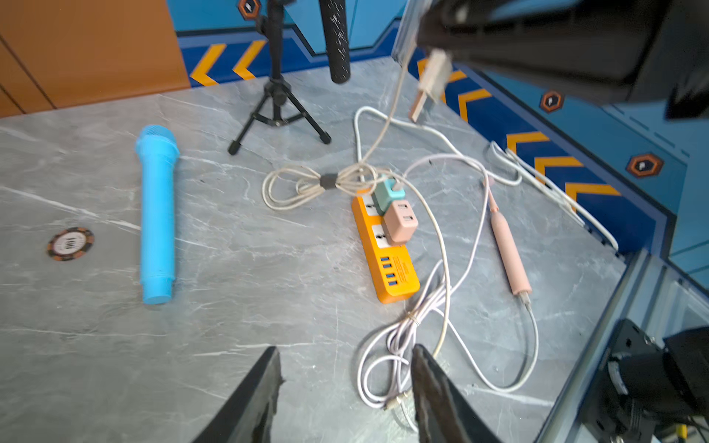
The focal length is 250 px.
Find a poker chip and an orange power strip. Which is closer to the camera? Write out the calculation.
Poker chip: at (71, 244), depth ≈ 28.4 cm
Orange power strip: at (397, 275), depth ≈ 32.1 cm
Compare the depths: 28.4 < 32.1
Closer to the camera: poker chip
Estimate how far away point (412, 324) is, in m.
0.303
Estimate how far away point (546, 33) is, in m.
0.075
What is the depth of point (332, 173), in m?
0.431
